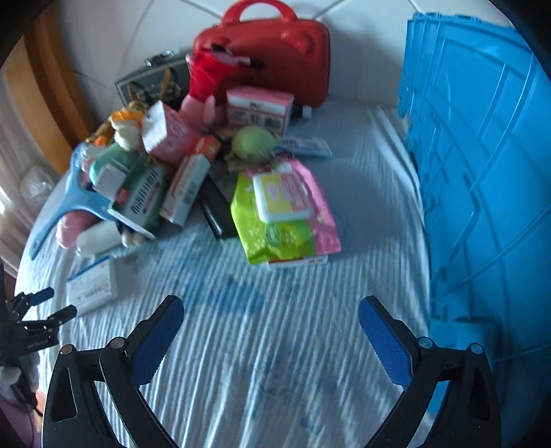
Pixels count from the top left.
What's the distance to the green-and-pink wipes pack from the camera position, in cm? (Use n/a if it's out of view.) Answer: 23.4 cm
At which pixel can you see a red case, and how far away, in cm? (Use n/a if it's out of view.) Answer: column 269, row 52, 29.7 cm
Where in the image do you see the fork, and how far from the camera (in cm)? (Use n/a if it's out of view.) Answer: n/a
